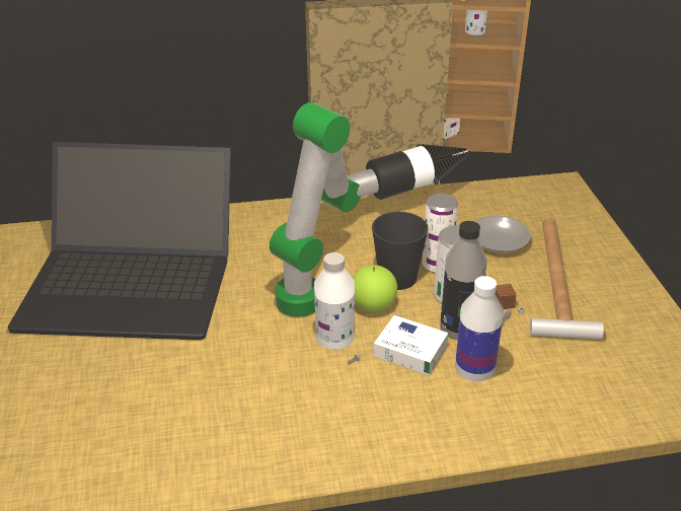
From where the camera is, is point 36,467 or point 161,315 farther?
point 161,315

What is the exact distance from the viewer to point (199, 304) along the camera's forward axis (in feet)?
4.457

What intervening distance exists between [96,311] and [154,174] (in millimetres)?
263

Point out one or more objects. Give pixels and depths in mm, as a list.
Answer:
- block (506, 295): 1343 mm
- box (410, 345): 1253 mm
- cup (400, 253): 1344 mm
- bottle (461, 275): 1227 mm

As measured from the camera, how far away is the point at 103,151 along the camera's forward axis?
1.465 meters

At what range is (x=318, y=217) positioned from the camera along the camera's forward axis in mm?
1577

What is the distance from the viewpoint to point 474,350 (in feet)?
3.920

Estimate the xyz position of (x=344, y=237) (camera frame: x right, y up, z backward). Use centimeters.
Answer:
(0.7, 3.2, -152.4)

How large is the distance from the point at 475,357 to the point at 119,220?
0.667m

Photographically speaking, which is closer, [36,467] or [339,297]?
[36,467]

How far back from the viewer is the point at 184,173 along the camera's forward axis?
57.41 inches

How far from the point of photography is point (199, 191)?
1.458m

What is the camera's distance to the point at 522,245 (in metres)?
1.462

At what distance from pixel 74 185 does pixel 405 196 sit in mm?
607

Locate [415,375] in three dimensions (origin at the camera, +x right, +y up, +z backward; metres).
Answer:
(0.112, -0.178, -1.242)

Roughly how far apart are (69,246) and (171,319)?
0.277 meters

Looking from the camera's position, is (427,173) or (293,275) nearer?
(293,275)

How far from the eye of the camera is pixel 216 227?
1.460m
